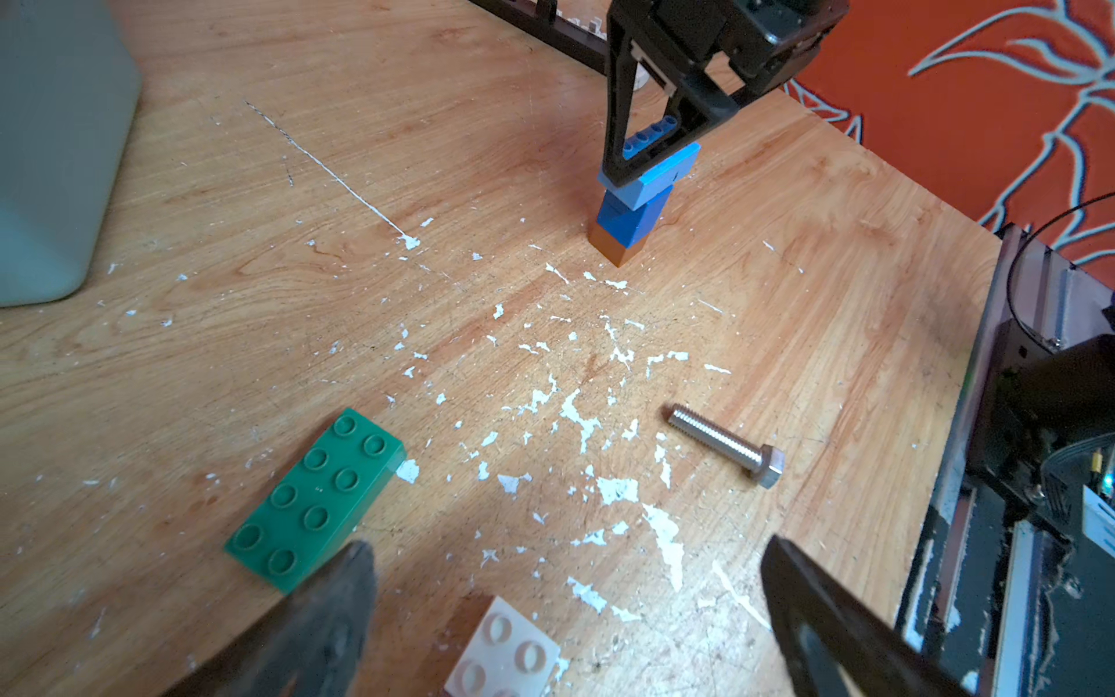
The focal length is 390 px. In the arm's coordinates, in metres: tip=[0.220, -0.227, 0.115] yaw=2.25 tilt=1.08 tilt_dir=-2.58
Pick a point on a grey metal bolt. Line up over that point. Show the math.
Grey metal bolt: at (764, 460)
Spot straight below the gripper: (516, 587)
Error right in the image ~ 0.133 m
Error up in the image ~ 0.058 m
Image right, in the arm's axes = (cos(yaw), sin(yaw)) = (cos(2.25), sin(2.25)) = (-0.628, 0.778)
Image up, in the arm's axes = (-sin(yaw), cos(yaw)) = (-0.778, -0.628)
Move = error right * image right + error up * image up = 0.133 * (-0.628, 0.778) + 0.058 * (-0.778, -0.628) = (-0.129, 0.067) m
Target = tip + move = (0.220, -0.227) + (-0.129, 0.067) = (0.091, -0.160) m
Length of the move = sqrt((-0.129)**2 + 0.067**2) = 0.145 m
Lined up already (within 0.02 m)? 0.145 >= 0.02, so no
